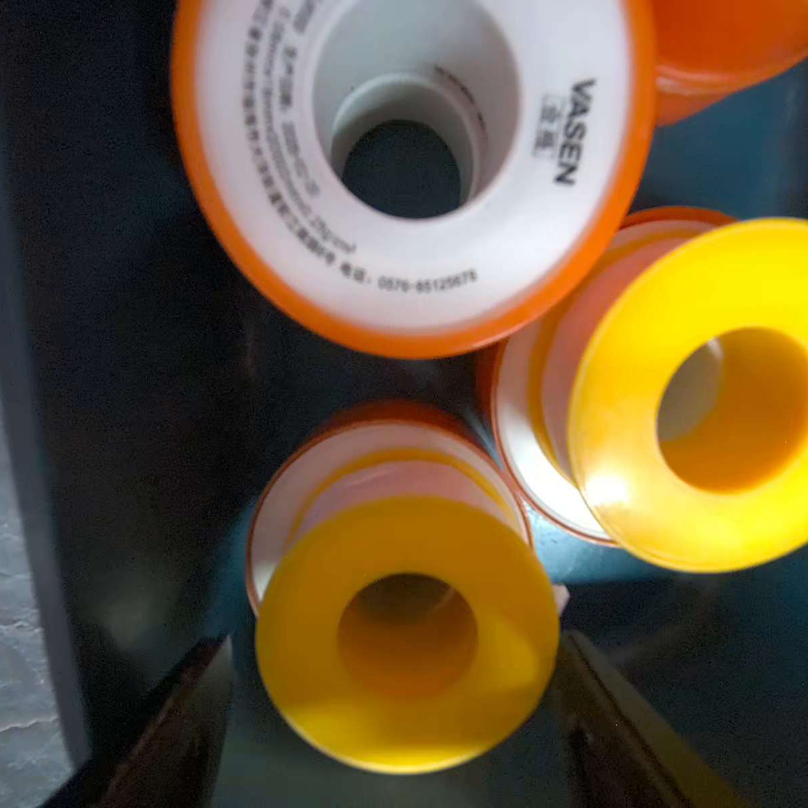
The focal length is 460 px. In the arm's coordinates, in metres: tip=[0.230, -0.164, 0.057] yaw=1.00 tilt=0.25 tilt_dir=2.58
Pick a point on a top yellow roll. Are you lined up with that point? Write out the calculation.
Top yellow roll: pixel (407, 726)
Spot straight below the gripper: (391, 657)
Offset right in the image ≈ 0.003 m
Offset up in the image ≈ -0.010 m
Image right, in the arm's axes = (cos(yaw), sin(yaw)) = (cos(1.00), sin(1.00)) = (0.540, 0.841)
Image up, in the arm's axes = (-sin(yaw), cos(yaw)) = (-0.841, 0.540)
Move = offset right × image right + offset up × image up = 0.003 × (0.540, 0.841) + (-0.010) × (-0.841, 0.540) = (0.010, -0.003) m
New position = tip + move = (0.230, -0.164) + (0.010, -0.003) = (0.240, -0.167) m
Distance to move = √(0.010² + (-0.003)²) = 0.010 m
Lined up (within 0.02 m)? 0.010 < 0.02, so yes
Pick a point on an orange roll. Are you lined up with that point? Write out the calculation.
Orange roll: pixel (413, 293)
Spot straight below the gripper: (391, 657)
Offset right in the image ≈ 0.004 m
Offset up in the image ≈ 0.070 m
Image right, in the arm's axes = (cos(yaw), sin(yaw)) = (cos(1.00), sin(1.00)) = (0.540, 0.841)
Image up, in the arm's axes = (-sin(yaw), cos(yaw)) = (-0.841, 0.540)
Move = offset right × image right + offset up × image up = 0.004 × (0.540, 0.841) + 0.070 × (-0.841, 0.540) = (-0.057, 0.041) m
New position = tip + move = (0.230, -0.164) + (-0.057, 0.041) = (0.173, -0.123) m
Distance to move = √((-0.057)² + 0.041²) = 0.070 m
Lined up (within 0.02 m)? 0.070 ≥ 0.02, so no
